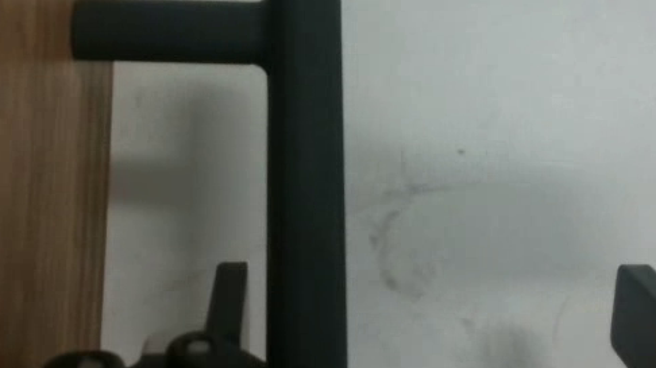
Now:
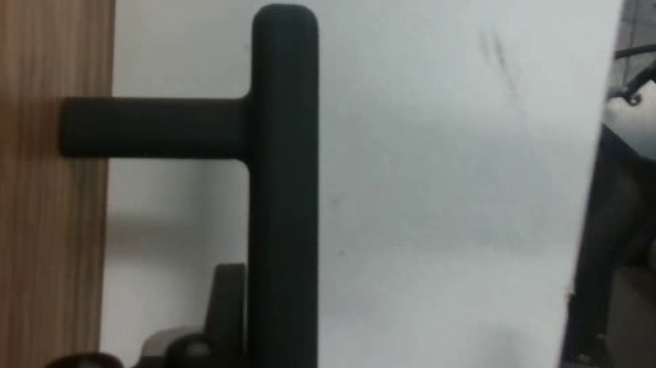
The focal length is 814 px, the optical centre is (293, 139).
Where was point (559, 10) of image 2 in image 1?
out of view
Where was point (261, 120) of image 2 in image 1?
moved
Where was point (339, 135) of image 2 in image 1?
out of view
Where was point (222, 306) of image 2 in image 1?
on the gripper
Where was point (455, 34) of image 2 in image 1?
out of view
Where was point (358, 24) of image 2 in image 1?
out of view
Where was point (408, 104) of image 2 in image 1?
out of view
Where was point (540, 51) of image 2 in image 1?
out of view
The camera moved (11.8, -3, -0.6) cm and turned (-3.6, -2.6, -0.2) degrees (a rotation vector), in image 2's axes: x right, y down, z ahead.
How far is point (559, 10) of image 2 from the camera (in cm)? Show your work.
Same point in image 1: out of view, so can't triangulate
Estimated depth: about 25.3 cm
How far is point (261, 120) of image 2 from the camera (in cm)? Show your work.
Same point in image 1: it moved, so can't triangulate
Estimated depth: about 14.5 cm
